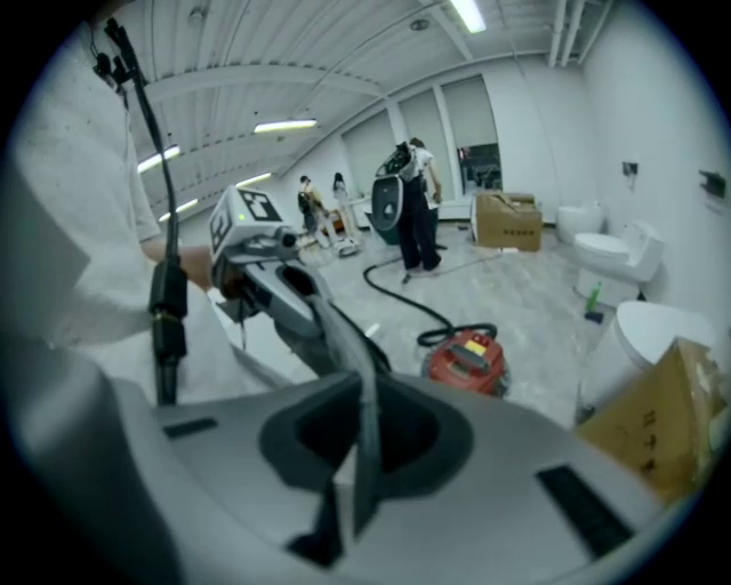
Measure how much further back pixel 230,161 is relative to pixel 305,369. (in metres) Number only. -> 1.79
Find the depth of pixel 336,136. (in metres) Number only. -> 3.46
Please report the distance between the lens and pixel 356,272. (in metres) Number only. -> 2.25
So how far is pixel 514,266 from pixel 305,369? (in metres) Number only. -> 2.09
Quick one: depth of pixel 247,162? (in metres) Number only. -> 3.44
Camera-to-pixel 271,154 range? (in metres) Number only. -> 3.70
